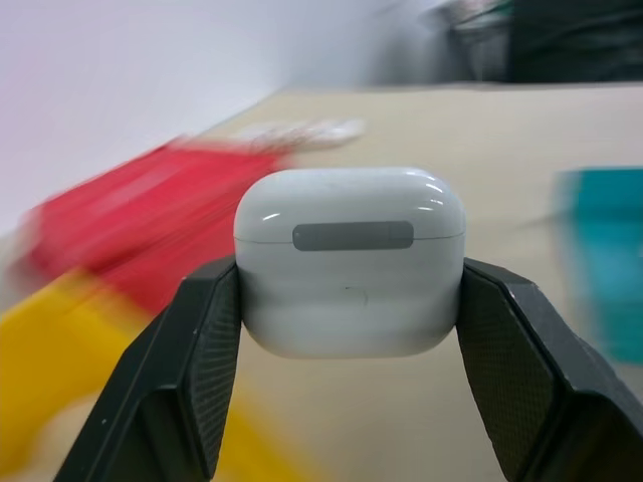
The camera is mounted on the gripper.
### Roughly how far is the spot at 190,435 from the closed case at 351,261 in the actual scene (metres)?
0.044

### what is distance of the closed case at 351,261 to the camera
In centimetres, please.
8.4

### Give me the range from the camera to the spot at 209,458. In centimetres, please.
6.6

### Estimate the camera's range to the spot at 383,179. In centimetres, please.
8.4

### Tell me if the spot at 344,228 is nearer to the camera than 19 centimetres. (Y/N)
Y.

